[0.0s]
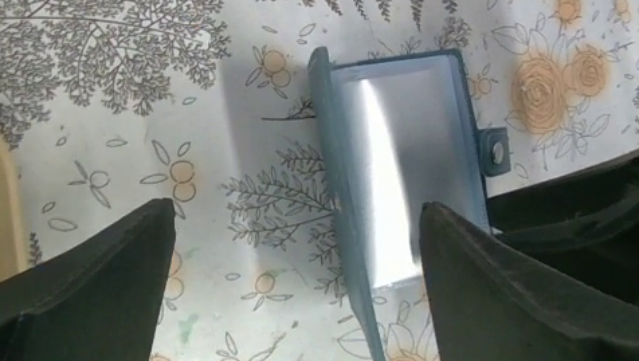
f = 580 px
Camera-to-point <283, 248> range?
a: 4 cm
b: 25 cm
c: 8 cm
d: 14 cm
b
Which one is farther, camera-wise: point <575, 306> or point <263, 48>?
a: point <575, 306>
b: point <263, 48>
b
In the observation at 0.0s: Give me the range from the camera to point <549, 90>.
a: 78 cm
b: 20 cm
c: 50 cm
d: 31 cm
d
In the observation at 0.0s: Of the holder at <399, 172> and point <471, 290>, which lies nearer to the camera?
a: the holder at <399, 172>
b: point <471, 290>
b
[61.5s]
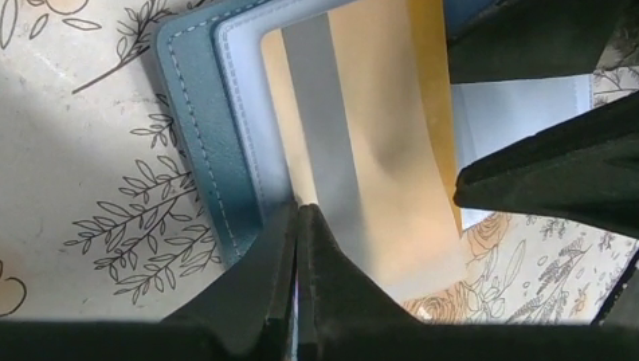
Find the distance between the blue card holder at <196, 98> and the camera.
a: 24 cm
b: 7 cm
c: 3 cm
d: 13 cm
d
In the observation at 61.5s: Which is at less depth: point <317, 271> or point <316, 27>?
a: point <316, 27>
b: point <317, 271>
b
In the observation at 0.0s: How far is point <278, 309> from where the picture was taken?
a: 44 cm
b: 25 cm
b
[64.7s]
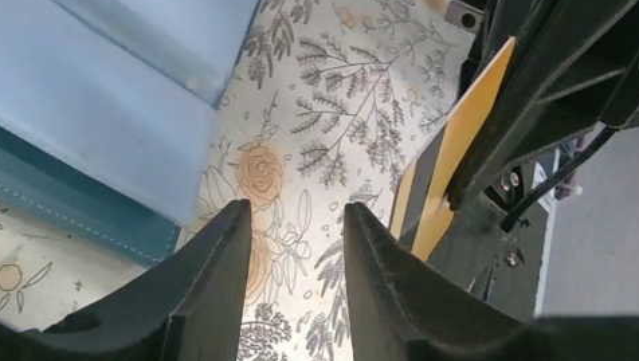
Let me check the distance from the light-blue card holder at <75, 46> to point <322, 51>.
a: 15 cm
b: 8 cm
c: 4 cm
a
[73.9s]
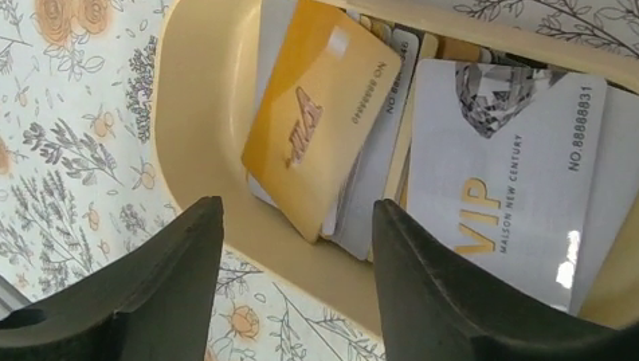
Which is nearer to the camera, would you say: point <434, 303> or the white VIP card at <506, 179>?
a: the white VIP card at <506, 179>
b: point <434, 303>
b
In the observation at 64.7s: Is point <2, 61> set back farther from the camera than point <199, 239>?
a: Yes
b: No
a
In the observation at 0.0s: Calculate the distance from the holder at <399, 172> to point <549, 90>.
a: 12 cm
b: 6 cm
a
